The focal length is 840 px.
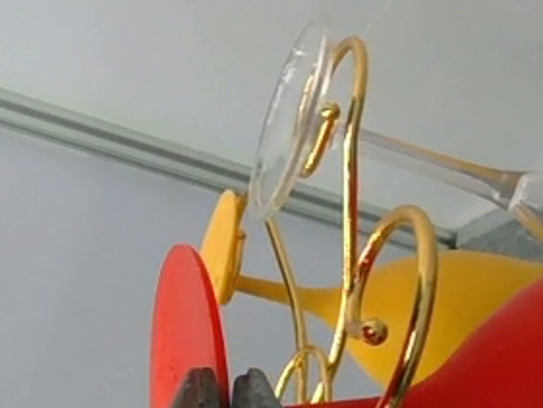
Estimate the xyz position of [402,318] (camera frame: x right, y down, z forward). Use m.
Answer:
(0.055, 0.048, 0.351)

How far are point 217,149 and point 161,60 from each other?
166 millimetres

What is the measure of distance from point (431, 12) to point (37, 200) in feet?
1.516

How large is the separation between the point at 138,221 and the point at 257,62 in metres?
0.260

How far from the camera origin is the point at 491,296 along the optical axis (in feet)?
1.166

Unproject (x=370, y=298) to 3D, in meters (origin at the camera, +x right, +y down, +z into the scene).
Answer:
(0.042, 0.042, 0.362)

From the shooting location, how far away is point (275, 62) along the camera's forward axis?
28.58 inches

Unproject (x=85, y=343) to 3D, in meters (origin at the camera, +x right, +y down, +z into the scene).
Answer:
(-0.193, 0.145, 0.851)

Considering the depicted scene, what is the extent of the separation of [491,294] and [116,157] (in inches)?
24.15

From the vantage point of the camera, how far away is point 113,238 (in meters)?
0.892

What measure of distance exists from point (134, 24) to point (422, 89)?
9.71 inches

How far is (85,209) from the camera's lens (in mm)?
891

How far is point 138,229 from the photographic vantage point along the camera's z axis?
903 millimetres

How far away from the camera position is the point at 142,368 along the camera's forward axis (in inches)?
33.91

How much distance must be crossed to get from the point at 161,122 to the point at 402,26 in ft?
1.044

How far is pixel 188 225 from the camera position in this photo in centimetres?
92.3

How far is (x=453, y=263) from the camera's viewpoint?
37.1 centimetres

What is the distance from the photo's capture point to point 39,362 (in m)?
0.831
